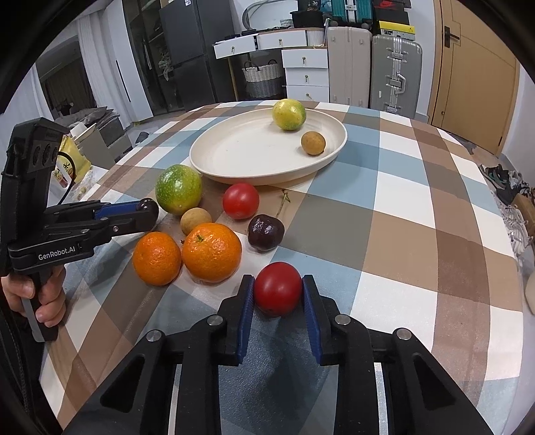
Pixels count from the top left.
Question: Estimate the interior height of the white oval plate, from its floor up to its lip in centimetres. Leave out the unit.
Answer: 2.4

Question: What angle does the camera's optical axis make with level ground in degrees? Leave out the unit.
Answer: 47

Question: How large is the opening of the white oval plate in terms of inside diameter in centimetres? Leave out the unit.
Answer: 18.5

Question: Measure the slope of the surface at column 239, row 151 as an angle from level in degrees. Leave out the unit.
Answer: 1

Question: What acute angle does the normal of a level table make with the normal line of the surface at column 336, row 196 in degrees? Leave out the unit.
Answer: 0

